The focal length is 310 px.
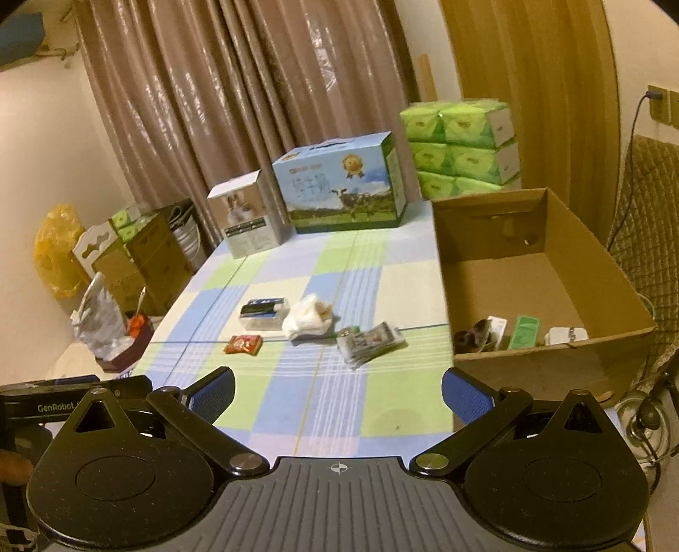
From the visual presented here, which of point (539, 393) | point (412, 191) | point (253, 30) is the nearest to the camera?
point (539, 393)

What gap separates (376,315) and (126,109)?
198.0 cm

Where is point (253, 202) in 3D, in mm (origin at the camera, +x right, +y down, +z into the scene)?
(-199, -215, 713)

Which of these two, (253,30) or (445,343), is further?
(253,30)

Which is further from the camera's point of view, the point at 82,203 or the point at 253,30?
the point at 82,203

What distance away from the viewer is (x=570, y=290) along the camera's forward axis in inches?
15.61

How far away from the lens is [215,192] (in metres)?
0.708

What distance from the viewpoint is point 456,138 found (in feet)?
1.910

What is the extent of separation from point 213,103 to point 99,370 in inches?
55.07

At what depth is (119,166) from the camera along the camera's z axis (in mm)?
1601

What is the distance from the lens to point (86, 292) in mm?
983

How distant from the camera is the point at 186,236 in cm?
155.8

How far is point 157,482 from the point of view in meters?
0.045

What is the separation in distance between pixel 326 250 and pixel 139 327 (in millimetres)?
874

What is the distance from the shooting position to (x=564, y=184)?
678mm

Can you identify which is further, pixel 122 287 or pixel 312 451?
pixel 122 287

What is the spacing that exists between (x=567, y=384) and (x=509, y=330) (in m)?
0.167

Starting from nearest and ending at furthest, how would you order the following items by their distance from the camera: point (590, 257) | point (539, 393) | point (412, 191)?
1. point (539, 393)
2. point (590, 257)
3. point (412, 191)

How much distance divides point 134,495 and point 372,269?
0.576 metres

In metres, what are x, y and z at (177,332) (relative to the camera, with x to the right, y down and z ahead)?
(-0.339, 0.081, 0.610)

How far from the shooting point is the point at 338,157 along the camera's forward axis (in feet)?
2.103

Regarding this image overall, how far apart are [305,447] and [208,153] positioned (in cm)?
163.9

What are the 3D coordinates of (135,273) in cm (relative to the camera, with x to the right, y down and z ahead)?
(-85.5, -8.8, 115.0)
